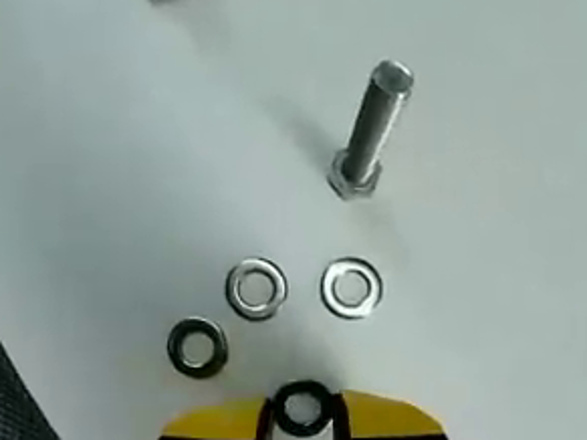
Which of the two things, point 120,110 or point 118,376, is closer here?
point 118,376

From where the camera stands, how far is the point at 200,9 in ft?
0.52

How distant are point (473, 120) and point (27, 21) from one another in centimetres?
20.3

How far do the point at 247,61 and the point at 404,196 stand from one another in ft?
0.25

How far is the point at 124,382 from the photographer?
12.4 cm

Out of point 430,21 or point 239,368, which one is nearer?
point 239,368

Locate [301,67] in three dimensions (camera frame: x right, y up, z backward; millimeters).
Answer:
(3, 56, -151)

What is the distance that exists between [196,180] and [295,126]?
0.127 feet

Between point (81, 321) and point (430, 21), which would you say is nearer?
point (81, 321)

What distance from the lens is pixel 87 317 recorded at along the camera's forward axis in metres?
0.13

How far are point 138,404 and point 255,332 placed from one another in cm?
4.6

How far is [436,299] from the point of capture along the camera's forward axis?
5.19 inches

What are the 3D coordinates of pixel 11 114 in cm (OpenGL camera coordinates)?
(-11.8, 4.4, -14.6)

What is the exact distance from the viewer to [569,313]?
131mm

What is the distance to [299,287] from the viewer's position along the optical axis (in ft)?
0.43

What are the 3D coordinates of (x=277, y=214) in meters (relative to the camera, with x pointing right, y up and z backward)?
(-0.005, 0.002, -0.138)

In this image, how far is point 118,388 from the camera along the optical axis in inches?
4.86

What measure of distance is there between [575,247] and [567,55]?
91 mm

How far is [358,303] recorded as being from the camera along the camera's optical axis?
13.1 cm

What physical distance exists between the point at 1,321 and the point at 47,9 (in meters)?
0.14

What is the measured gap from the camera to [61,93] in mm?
148
